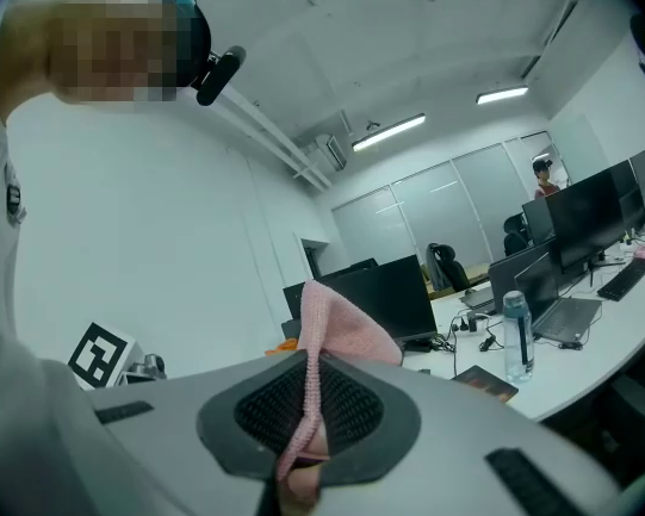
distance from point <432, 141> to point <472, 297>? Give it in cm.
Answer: Approx. 303.7cm.
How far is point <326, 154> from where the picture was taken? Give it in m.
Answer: Approx. 2.742m.
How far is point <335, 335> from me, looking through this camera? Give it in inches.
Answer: Approx. 4.5in.
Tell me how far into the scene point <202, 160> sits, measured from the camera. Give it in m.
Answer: Approx. 1.247m.
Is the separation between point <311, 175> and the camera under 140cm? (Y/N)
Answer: N.
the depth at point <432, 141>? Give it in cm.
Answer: Approx. 265.0cm.
